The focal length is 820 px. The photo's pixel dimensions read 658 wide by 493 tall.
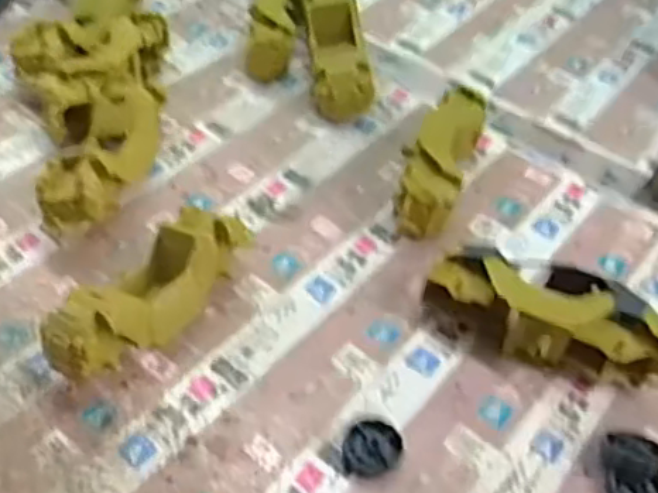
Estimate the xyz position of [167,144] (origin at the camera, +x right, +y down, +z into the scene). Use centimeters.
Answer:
(-14.4, -9.0, 71.0)

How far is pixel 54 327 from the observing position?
0.515m

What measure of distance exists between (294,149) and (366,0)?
28.6 centimetres

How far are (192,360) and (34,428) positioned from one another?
114 millimetres

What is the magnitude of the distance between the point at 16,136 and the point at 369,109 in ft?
1.065

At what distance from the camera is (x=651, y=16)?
94.4cm

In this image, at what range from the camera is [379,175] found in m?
0.724

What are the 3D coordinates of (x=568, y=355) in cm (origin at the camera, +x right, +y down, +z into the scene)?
(16.7, 7.6, 59.7)

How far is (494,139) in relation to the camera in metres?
0.769

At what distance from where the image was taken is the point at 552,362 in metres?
0.589

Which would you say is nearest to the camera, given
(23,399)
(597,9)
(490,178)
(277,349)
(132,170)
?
(23,399)

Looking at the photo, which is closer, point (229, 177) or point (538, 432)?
point (538, 432)

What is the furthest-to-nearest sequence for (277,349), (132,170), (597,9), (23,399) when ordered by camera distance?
(597,9) → (132,170) → (277,349) → (23,399)

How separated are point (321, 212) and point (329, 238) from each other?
30 millimetres

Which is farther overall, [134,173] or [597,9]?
[597,9]

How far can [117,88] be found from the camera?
0.687 m

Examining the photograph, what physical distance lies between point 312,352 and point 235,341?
0.184 feet

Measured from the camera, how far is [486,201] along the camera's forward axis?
721mm

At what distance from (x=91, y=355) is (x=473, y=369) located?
0.272 meters

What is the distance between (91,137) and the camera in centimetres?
66.7

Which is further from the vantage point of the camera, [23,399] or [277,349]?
[277,349]

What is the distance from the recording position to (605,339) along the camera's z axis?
562 mm

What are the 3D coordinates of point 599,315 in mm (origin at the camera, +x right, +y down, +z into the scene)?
(181, 46, 571)
